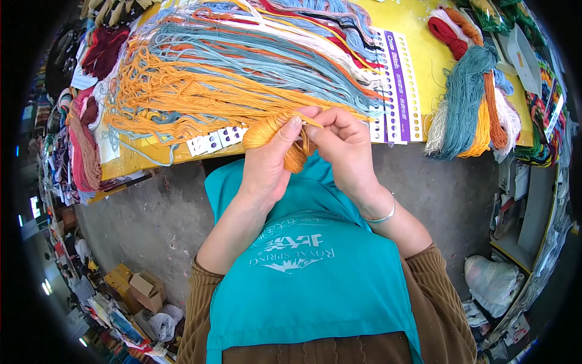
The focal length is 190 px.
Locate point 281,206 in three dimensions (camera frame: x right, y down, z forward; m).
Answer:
(-0.041, 0.060, 0.383)

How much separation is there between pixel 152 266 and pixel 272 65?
199.3 cm

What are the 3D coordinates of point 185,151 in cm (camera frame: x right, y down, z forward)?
(-25.0, -5.8, 34.3)

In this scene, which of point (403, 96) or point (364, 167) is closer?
point (364, 167)

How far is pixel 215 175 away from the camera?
495 millimetres

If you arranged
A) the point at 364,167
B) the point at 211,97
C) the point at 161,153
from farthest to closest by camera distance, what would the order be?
the point at 161,153, the point at 211,97, the point at 364,167

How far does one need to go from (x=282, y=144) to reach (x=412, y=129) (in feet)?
0.858

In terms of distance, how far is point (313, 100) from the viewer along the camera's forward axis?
0.970ft

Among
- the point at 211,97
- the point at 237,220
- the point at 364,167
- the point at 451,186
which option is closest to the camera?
the point at 364,167

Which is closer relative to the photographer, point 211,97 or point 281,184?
point 281,184

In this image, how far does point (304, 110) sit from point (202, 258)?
29.2 cm

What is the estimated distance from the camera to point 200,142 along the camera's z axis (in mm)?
335

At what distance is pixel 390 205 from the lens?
247mm

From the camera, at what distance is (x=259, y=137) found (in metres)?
0.218

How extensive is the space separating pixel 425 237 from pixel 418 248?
0.93 inches

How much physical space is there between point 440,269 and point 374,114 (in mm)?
294

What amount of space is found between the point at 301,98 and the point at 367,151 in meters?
0.148

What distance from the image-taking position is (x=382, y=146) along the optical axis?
96.8 cm

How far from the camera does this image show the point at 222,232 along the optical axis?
0.256m

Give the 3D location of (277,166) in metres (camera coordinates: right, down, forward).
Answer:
(-0.028, -0.014, 0.218)

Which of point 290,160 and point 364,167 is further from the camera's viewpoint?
point 290,160

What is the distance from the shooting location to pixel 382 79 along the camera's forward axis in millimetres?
285

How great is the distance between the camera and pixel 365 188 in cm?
22.7
